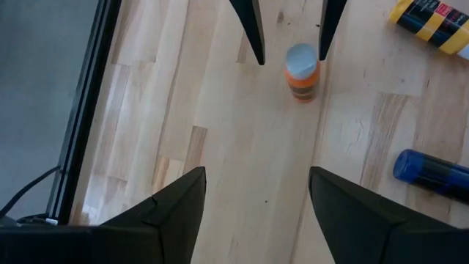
### From the camera's view, to sweep the orange-and-black paint tube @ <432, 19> away from the gripper, do you sweep to the left?
no

### To narrow the gap between the orange bottle @ <302, 65> and the orange-and-black paint tube by nudging only the orange-and-black paint tube, which side of the orange-and-black paint tube do you touch, left or right, in the camera's view?
right

### If this image is rotated 90 degrees clockwise, would the orange bottle @ <302, 65> end up above or below the gripper?
below

